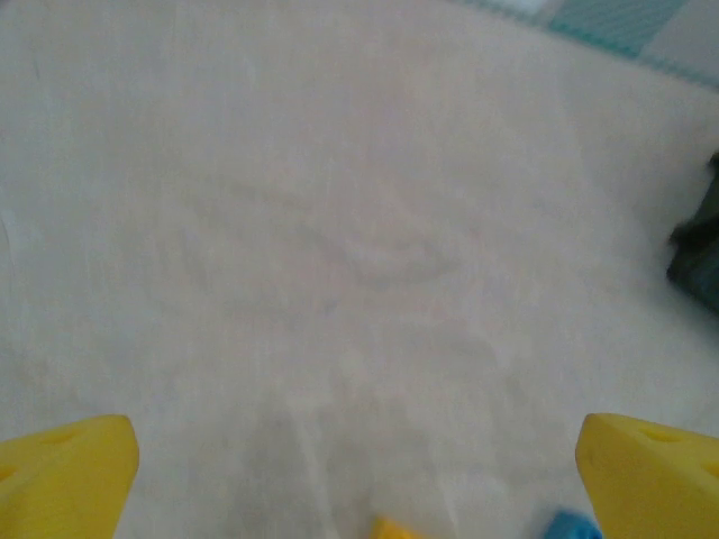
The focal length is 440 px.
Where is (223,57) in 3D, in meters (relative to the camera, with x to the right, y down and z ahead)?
(-0.089, -0.146, 0.301)

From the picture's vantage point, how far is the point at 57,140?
258 millimetres

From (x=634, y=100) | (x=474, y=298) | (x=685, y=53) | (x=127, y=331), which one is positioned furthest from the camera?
(x=685, y=53)

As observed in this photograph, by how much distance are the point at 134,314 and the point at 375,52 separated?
248 mm

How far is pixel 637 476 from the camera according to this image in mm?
75

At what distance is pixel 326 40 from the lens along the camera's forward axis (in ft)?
1.061

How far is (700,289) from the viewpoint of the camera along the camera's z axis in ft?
0.854

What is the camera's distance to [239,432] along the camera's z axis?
0.718 feet

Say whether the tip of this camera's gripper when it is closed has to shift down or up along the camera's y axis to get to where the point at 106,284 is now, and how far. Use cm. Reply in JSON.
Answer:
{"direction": "up", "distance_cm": 2.8}

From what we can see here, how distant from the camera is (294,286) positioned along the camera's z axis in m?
0.251

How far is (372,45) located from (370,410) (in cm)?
26.2

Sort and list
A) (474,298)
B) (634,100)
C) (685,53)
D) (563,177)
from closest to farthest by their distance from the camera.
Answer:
(474,298) → (563,177) → (634,100) → (685,53)

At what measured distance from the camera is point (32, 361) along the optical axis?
0.702 ft

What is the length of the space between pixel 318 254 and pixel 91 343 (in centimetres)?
12.7

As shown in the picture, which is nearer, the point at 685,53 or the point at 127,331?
the point at 127,331

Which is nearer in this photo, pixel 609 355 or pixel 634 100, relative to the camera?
pixel 609 355

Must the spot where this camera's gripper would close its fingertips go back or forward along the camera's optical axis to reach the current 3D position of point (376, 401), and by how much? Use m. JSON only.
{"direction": "forward", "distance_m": 0.144}

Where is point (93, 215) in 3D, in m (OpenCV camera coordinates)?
(-0.145, -0.031, 0.245)

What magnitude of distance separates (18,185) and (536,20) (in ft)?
1.348

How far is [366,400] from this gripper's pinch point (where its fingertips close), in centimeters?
14.7

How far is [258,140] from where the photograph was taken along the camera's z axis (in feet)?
0.924

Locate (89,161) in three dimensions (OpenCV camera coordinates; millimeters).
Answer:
(-155, -65, 257)

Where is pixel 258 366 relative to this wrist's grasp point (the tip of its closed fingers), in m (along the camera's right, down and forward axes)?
(-0.050, 0.015, 0.139)

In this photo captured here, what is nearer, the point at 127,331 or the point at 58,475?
the point at 58,475

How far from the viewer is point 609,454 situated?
0.270ft

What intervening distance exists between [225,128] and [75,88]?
0.311ft

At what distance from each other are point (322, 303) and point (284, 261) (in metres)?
0.033
